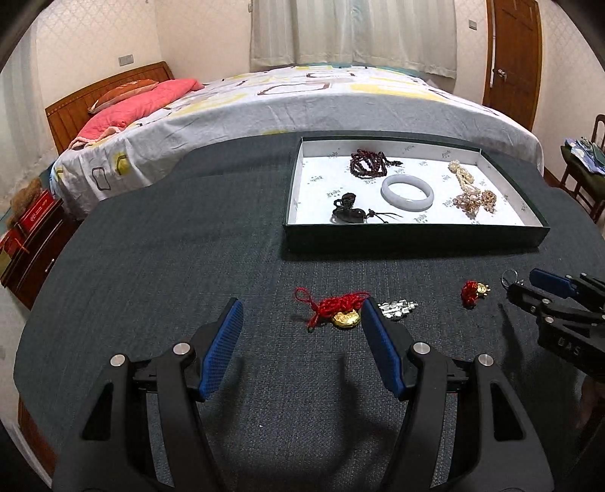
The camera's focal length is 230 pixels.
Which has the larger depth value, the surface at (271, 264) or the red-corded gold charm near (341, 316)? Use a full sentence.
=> Of the surface at (271, 264) and the red-corded gold charm near (341, 316), the one with the larger depth is the surface at (271, 264).
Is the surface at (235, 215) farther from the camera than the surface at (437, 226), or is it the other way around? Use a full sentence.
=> Comparing the surface at (235, 215) with the surface at (437, 226), the object at greater depth is the surface at (235, 215).
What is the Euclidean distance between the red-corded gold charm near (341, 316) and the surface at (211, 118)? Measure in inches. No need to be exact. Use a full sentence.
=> The direct distance between the red-corded gold charm near (341, 316) and the surface at (211, 118) works out to 23in.
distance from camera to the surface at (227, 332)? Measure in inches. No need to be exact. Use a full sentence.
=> The distance from the camera to the surface at (227, 332) is 4in.
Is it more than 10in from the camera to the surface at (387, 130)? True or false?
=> true
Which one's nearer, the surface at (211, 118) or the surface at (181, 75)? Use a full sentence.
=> In this photo, of the surface at (211, 118) and the surface at (181, 75), the one closer to the camera is the surface at (211, 118).
